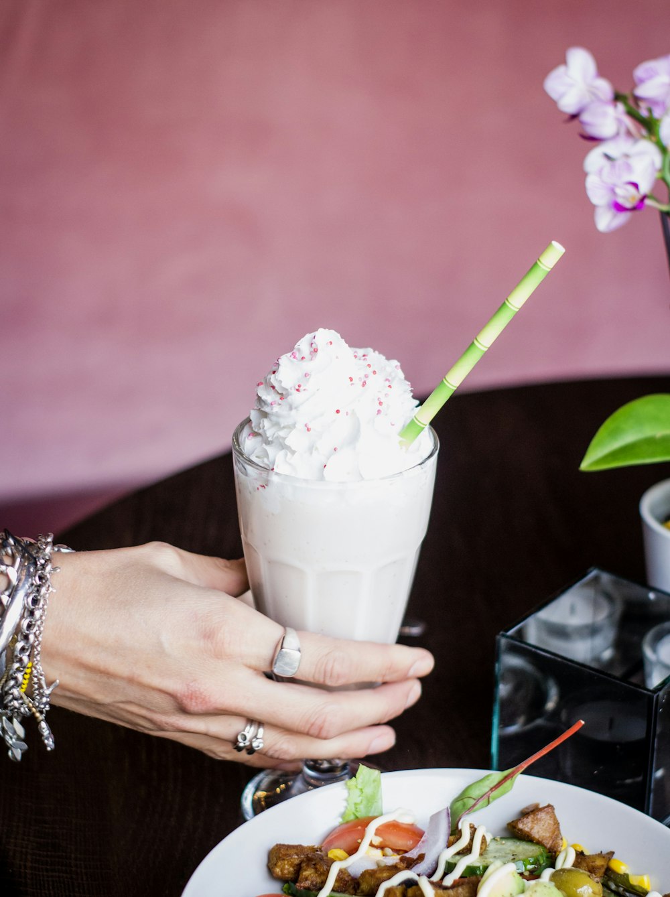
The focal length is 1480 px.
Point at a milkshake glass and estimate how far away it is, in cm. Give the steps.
Location: (331, 550)
Edge pixels: (307, 785), (340, 484)
Span in the image = sqrt((340 - 307)**2 + (785 - 484)**2) = 303 px
Real span ~ 13.5 cm
Depth = focal length * real span / span in the image = 1480 * 13.5 / 303 = 65.9 cm
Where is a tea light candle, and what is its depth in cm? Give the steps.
Location: (577, 625)
Edge pixels: (526, 632), (617, 619)
Span in the image = sqrt((617 - 526)**2 + (632 - 619)**2) = 92 px
Real span ~ 4.2 cm
Depth = focal length * real span / span in the image = 1480 * 4.2 / 92 = 67.6 cm
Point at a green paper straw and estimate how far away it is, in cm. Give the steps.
Location: (481, 341)
Edge pixels: (402, 444), (560, 245)
Span in the image = sqrt((560 - 402)**2 + (444 - 245)**2) = 254 px
Real span ~ 10.6 cm
Depth = focal length * real span / span in the image = 1480 * 10.6 / 254 = 61.8 cm
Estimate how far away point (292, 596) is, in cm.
68.3
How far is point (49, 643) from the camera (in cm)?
62.3
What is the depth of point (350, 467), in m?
0.630
